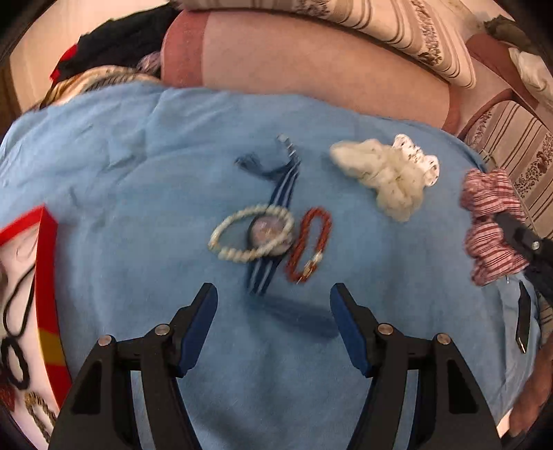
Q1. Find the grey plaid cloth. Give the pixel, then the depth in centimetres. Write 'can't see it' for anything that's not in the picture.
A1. can't see it

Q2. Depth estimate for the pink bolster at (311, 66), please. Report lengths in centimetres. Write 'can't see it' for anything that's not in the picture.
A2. approx. 31.4 cm

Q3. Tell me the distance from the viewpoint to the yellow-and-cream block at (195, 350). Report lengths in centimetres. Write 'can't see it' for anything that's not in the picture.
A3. can't see it

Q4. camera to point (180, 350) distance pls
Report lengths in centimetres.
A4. approx. 6.3 cm

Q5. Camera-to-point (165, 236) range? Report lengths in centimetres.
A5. approx. 15.4 cm

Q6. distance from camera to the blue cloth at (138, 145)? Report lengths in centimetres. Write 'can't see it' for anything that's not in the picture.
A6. approx. 20.2 cm

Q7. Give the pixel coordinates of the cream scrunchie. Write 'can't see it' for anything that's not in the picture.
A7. (384, 173)

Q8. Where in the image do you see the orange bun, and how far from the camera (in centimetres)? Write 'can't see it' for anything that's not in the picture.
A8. can't see it

